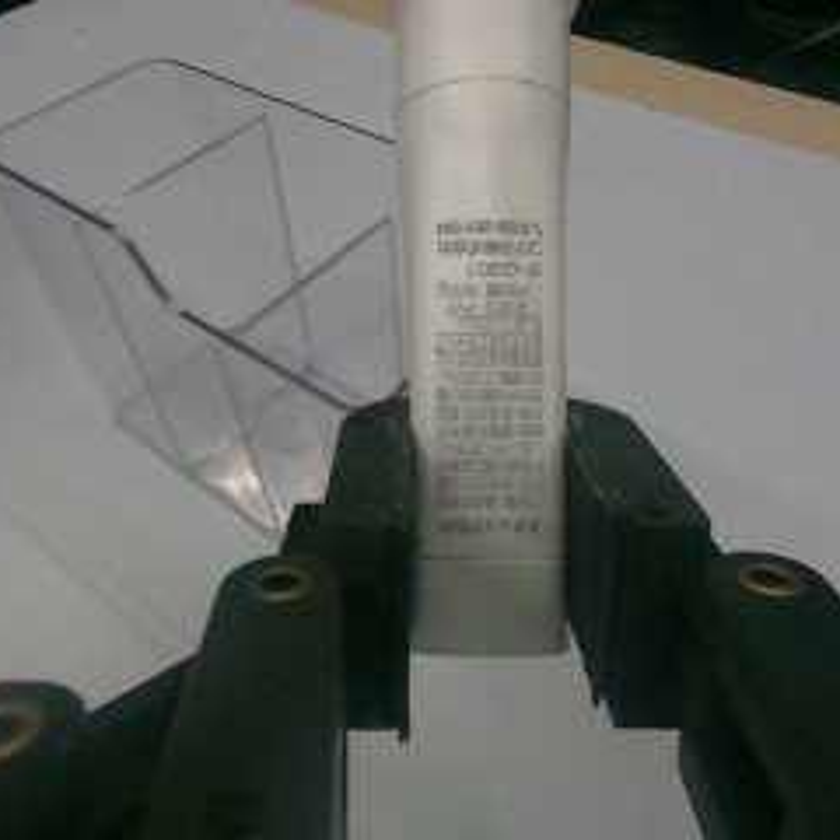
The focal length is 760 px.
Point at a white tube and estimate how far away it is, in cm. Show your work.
Pixel: (481, 316)
Edge pixels: (407, 327), (561, 327)
Size in the image = 561 − 407 = 154 px
Actual size ≈ 1.6 cm
Distance from the camera = focal length × actual size / size in the image = 760 × 1.6 / 154 = 7.9 cm
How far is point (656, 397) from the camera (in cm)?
25.4
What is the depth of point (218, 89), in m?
0.20
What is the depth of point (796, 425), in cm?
24.5
